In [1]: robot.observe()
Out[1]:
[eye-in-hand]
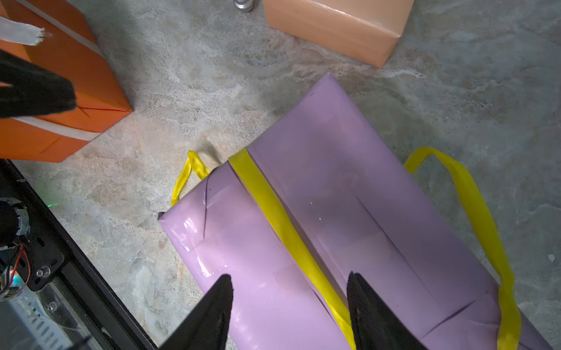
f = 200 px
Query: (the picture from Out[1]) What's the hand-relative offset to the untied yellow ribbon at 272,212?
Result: 0.009 m left, 0.007 m up, 0.045 m forward.
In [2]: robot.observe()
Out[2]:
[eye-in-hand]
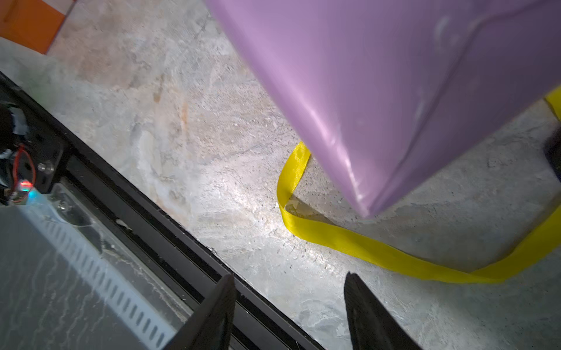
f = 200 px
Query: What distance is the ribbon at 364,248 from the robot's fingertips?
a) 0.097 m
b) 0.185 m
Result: a)
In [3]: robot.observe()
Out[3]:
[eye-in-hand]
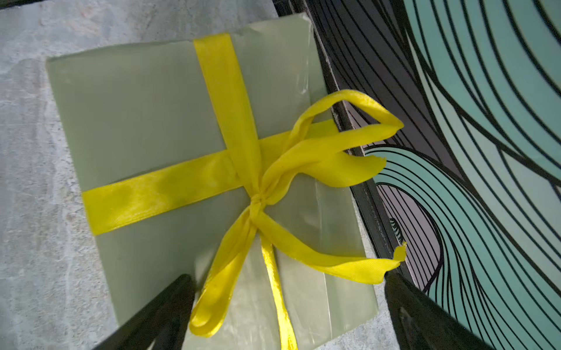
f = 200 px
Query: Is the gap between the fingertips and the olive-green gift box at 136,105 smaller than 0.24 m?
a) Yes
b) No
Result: a)
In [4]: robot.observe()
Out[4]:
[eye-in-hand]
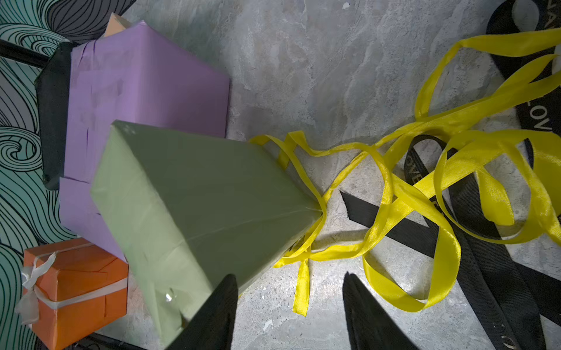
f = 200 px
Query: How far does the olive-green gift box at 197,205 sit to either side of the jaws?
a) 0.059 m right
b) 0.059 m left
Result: b)
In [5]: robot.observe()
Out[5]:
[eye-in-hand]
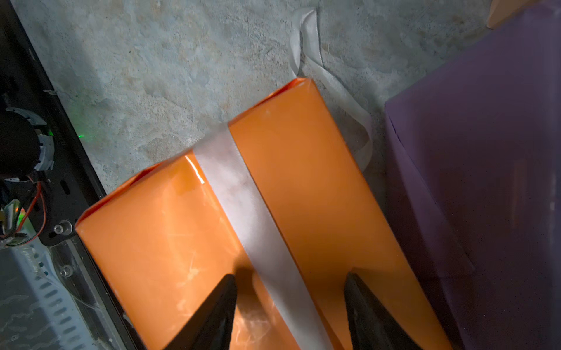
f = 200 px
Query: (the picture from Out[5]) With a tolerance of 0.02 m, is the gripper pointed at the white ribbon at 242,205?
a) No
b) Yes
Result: a)
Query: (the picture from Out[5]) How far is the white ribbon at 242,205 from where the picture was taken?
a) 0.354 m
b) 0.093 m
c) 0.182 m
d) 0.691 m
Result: b)
